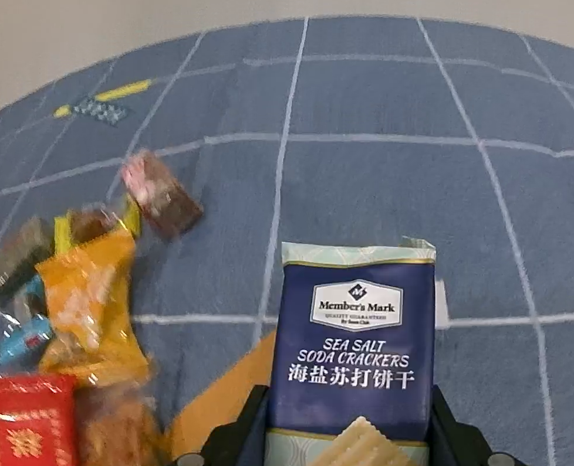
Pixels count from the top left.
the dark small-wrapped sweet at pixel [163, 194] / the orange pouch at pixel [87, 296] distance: 6.2 cm
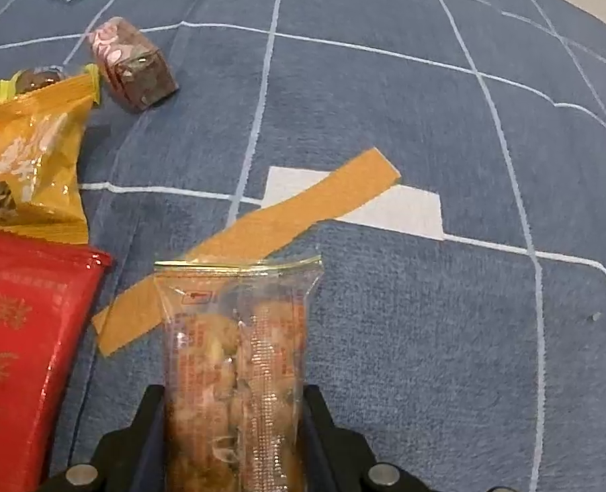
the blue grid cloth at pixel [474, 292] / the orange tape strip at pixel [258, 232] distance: 8.5 cm
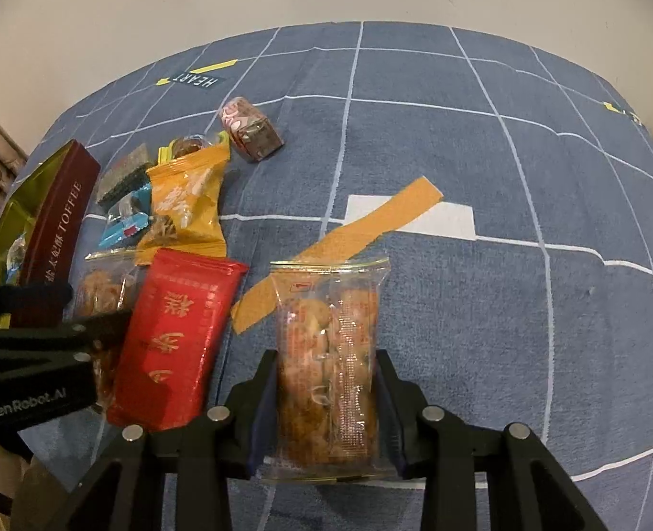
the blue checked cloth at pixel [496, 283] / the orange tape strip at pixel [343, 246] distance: 8.2 cm
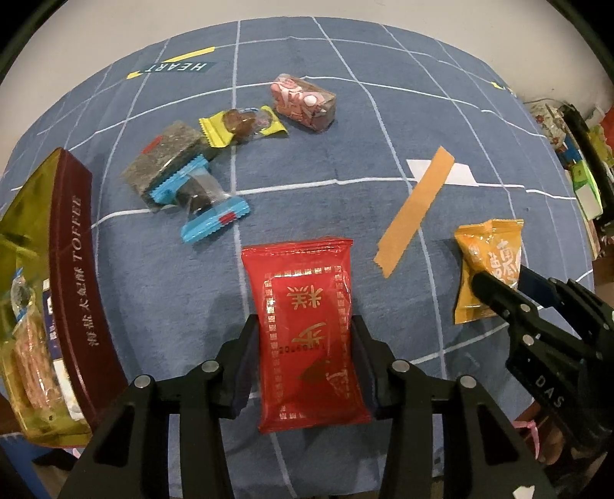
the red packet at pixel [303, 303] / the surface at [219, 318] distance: 5.1 cm
